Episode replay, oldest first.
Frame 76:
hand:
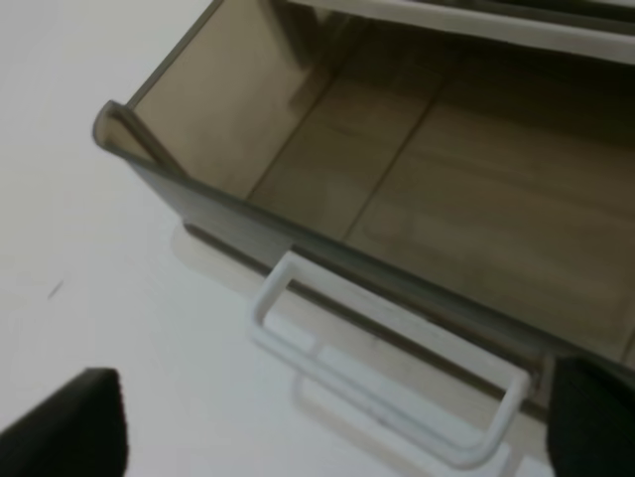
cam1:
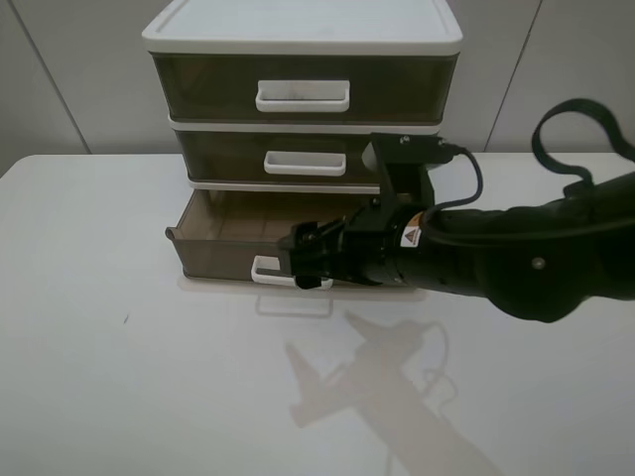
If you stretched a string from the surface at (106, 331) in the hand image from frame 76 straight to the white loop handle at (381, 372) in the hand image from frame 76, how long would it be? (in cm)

About 16.4 centimeters.

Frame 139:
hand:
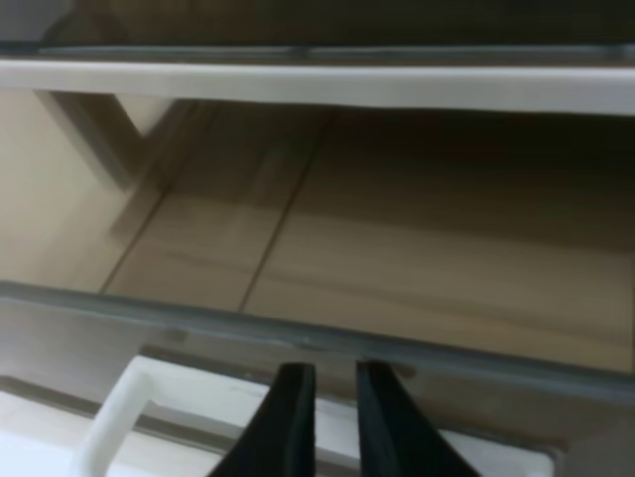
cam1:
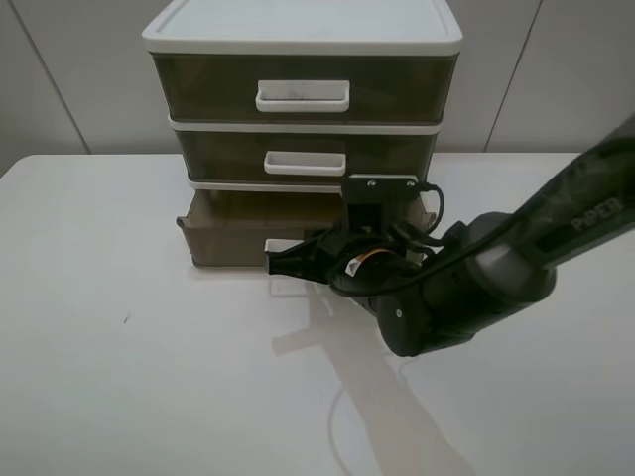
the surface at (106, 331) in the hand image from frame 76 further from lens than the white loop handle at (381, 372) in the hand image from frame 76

Yes.

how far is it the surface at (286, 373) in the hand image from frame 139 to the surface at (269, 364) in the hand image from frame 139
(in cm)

About 2.2 centimeters.

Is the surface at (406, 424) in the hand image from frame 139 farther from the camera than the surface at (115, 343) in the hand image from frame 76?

No.

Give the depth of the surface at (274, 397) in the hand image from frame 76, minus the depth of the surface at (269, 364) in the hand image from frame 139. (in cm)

-3.1 centimeters.

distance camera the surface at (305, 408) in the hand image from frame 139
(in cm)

About 10.0 centimeters.

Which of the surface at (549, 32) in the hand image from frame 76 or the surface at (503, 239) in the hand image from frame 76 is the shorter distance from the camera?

The surface at (549, 32) in the hand image from frame 76.

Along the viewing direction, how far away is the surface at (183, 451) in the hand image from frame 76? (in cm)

About 30.6 centimeters.

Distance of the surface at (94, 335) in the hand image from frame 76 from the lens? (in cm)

About 35.4 centimeters.

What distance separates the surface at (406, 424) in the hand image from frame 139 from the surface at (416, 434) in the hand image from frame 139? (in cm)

About 0.3 centimeters.

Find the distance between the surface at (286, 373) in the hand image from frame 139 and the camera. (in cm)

About 11.0 centimeters.

